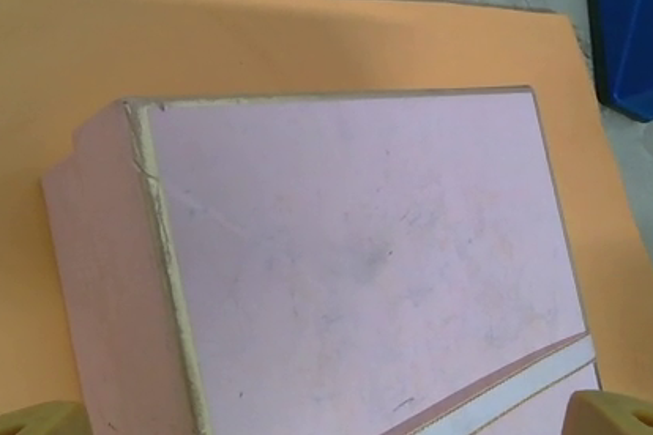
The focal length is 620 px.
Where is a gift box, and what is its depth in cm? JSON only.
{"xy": [325, 312], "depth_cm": 14.0}
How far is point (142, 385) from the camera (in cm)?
13.1
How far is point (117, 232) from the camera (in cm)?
13.0
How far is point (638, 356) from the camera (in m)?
0.370
